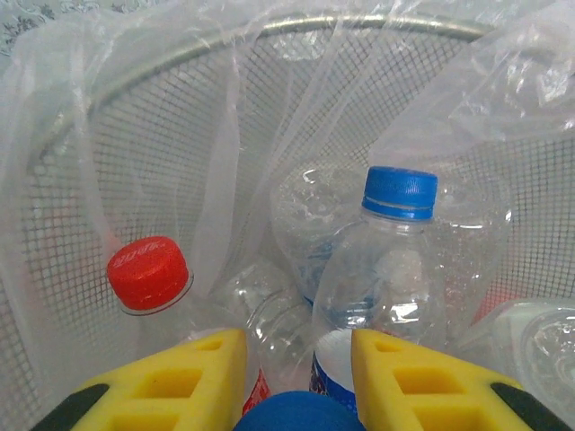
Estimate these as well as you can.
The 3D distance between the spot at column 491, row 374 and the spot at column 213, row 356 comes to 5.5 centimeters.
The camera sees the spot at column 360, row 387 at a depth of 7.2 centimeters.
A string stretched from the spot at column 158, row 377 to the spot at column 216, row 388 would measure 1.5 centimeters.
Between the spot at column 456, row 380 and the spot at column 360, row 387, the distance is 1.9 centimeters.
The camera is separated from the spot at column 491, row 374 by 6.5 centimeters.
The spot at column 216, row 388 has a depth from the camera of 6.2 centimeters.
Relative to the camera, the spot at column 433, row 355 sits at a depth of 7.2 centimeters.
